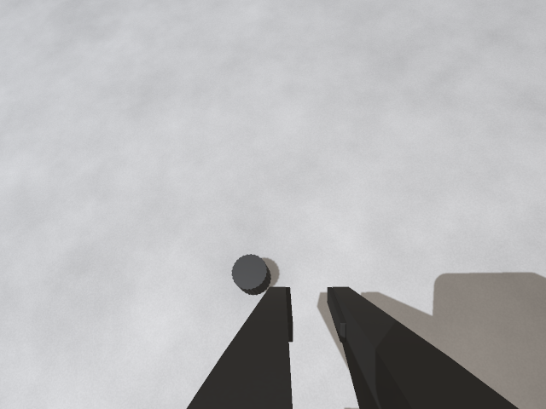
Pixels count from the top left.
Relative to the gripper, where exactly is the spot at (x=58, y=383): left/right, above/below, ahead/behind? Left 118 mm; down 59 mm; forward 34 mm.
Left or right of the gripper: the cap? Left.
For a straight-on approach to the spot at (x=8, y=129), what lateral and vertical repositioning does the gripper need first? Left 206 mm; up 71 mm.
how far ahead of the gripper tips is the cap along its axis About 38 mm.
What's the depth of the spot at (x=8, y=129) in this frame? About 257 mm.
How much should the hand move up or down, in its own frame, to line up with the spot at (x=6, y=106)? Up 89 mm.
